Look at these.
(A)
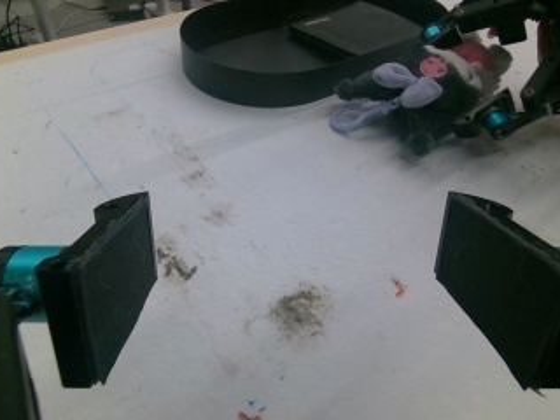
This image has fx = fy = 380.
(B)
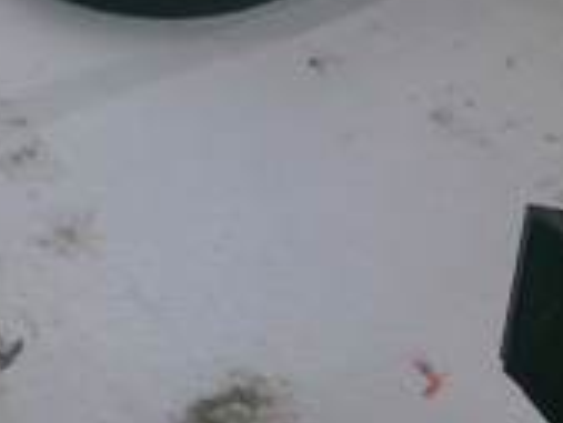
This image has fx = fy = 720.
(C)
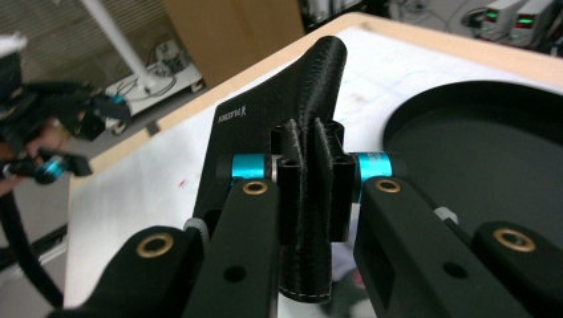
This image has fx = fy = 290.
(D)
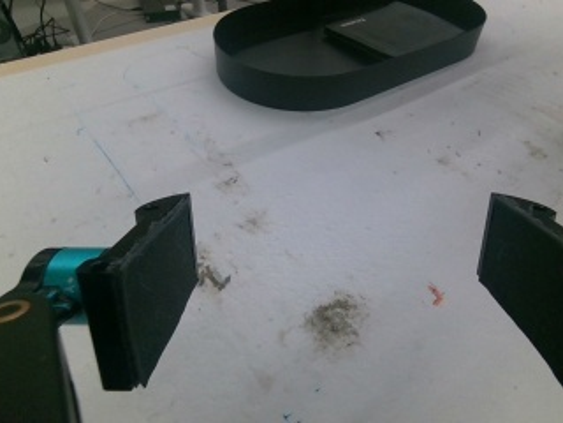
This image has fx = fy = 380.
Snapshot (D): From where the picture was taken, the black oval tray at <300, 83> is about 28 centimetres away.
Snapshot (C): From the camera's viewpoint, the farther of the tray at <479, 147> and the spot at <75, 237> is the spot at <75, 237>.
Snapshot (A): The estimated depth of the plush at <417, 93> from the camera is 26 centimetres.
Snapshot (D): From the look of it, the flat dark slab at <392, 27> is 39 centimetres from the camera.
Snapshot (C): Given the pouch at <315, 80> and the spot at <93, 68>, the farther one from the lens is the spot at <93, 68>.
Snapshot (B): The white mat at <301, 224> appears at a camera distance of 22 centimetres.
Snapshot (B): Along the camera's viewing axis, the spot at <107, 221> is 21 centimetres out.
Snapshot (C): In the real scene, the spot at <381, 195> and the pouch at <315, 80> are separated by 7 centimetres, point to point.
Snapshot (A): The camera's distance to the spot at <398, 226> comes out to 23 centimetres.
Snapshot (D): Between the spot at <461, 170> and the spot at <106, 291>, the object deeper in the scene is the spot at <461, 170>.
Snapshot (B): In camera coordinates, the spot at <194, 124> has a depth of 25 centimetres.
